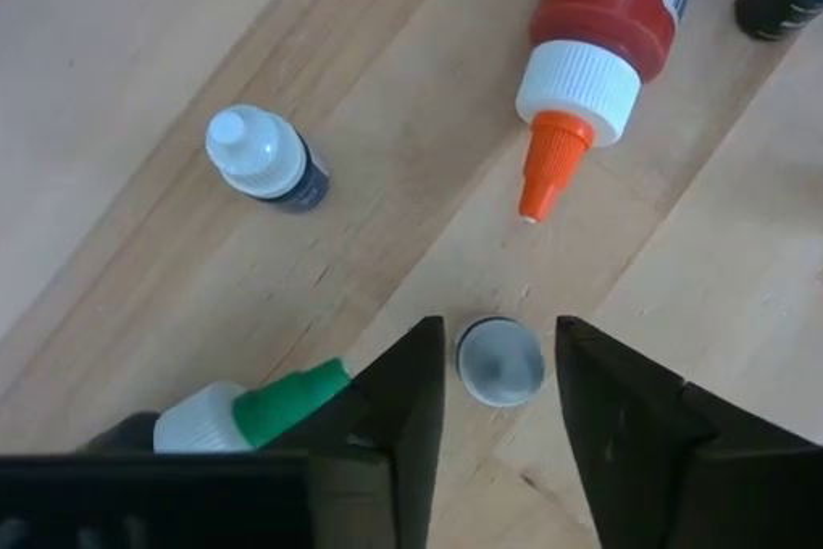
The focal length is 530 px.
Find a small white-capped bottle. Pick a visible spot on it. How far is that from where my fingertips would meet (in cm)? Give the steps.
Where the fingertips would meet: at (510, 345), depth: about 10.9 cm
Small white-capped bottle: at (263, 159), depth: about 10.1 cm
Ahead = object depth - fingertip depth = 10.1 - 10.9 = -0.8 cm
Right of the fingertips: about -4.8 cm
Down from the fingertips: about -3.7 cm
Distance = sqrt(ahead^2 + right^2 + down^2) = sqrt((-0.8)^2 + (-4.8)^2 + (-3.7)^2) = 6.1 cm
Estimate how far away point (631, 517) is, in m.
0.073
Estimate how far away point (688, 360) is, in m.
0.143
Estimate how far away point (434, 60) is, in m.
0.145
